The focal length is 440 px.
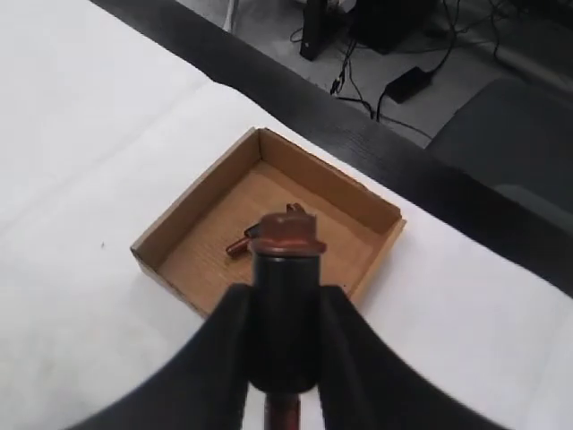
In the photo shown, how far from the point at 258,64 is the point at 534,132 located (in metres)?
0.642

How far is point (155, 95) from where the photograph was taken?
456 mm

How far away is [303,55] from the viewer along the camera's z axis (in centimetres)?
152.8

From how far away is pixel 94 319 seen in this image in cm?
33.3

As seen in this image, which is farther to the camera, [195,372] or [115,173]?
[115,173]

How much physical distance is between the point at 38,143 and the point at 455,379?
0.411m

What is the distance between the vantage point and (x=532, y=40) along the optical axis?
1645mm

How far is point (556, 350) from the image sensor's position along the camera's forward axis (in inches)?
13.46

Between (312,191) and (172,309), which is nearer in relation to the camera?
(172,309)

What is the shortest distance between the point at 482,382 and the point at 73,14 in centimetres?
55.6

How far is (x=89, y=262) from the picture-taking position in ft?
1.168

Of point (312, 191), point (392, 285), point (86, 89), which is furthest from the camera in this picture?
point (86, 89)

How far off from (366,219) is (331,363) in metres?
0.292

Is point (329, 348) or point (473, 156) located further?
point (473, 156)

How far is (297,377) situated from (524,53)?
1.814 metres

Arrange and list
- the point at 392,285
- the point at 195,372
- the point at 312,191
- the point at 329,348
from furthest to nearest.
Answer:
the point at 312,191
the point at 392,285
the point at 329,348
the point at 195,372

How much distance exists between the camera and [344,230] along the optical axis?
0.384 metres

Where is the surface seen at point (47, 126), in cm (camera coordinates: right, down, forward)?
(-23.2, -6.6, 42.5)

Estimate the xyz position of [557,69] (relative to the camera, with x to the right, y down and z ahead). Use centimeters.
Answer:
(95.5, -44.7, 156.7)

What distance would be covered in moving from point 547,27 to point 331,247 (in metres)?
1.771

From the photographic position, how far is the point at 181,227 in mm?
359

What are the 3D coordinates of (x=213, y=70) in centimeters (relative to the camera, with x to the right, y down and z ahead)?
(-8.2, -13.8, 48.3)

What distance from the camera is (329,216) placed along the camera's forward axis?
15.39 inches
